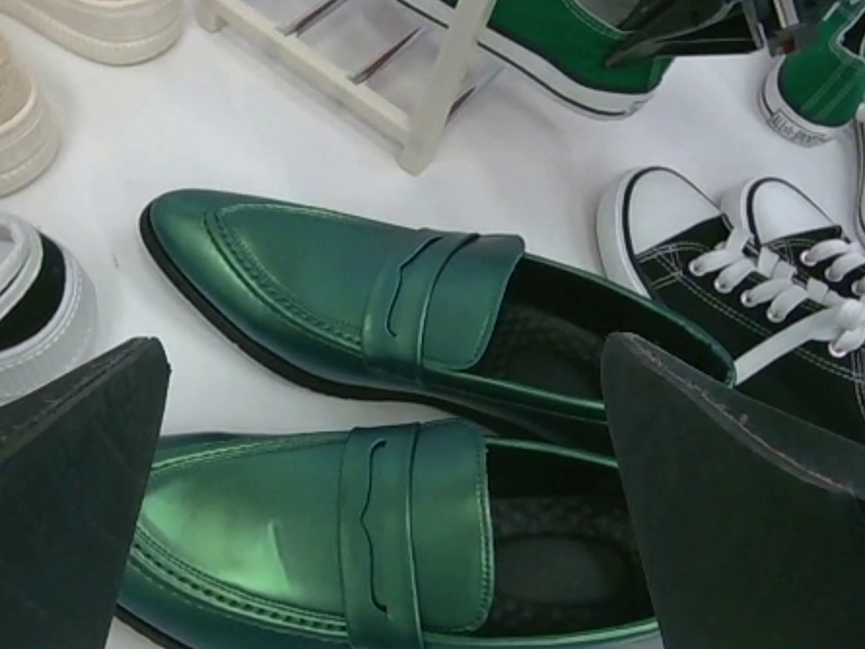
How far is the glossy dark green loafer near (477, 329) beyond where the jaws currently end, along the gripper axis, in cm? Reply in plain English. That'd be 10.8 centimeters.
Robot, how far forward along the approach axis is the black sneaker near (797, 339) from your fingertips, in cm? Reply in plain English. 14.4 centimeters in the pointing direction.
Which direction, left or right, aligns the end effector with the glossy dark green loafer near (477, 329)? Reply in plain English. That's right.
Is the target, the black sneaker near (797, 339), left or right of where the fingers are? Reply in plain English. Right!
